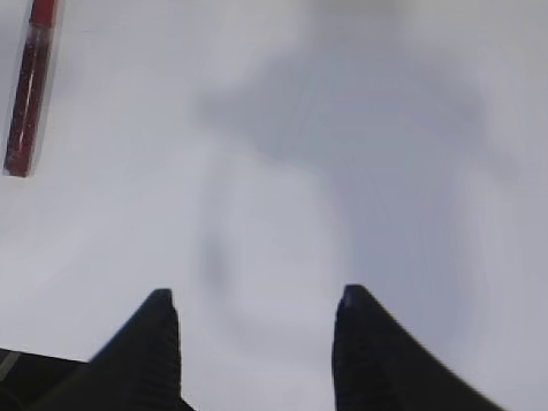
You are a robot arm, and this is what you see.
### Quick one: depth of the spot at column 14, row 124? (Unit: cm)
I'd estimate 35.3 cm.

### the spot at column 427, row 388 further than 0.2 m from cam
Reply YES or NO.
NO

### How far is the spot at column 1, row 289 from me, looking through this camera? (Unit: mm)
The camera is 366 mm from the spot at column 1, row 289.

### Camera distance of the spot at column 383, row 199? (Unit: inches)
It's roughly 13.8 in from the lens.

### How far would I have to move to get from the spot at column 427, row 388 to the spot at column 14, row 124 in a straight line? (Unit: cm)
Approximately 33.8 cm.

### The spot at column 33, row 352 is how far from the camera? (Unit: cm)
It's about 36.5 cm away.

